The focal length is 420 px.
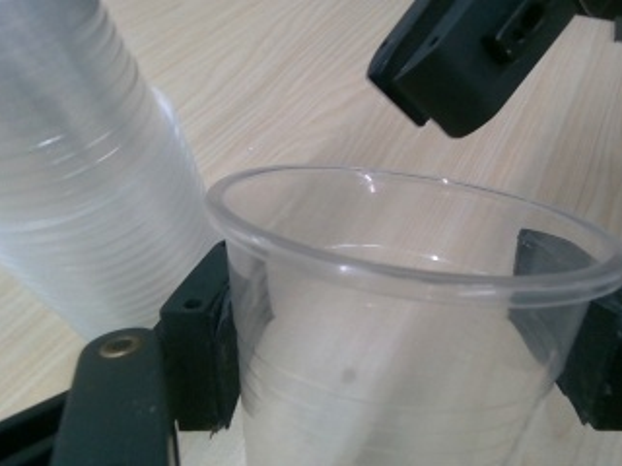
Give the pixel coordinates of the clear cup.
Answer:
(403,321)

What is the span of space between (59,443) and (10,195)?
0.283ft

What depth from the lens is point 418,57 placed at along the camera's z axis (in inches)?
3.83

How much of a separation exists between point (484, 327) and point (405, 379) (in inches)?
0.56

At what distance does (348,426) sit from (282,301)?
2.3 cm

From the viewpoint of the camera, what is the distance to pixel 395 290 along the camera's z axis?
5.7 centimetres

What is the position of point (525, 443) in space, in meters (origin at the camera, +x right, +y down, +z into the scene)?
(0.081, 0.080, 0.152)

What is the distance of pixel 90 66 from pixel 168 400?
0.295 ft

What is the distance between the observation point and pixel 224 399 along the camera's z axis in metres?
0.079

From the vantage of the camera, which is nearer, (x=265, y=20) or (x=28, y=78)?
(x=28, y=78)

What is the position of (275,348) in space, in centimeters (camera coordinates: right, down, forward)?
(-0.6, 1.9, 7.0)

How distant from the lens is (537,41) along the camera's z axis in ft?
0.312

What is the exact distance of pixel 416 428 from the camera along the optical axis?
65 millimetres

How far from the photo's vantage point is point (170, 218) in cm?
14.4

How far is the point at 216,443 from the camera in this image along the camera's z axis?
165mm

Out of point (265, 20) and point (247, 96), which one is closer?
point (247, 96)

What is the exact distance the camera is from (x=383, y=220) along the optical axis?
0.488 feet

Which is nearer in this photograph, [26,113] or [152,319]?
[26,113]
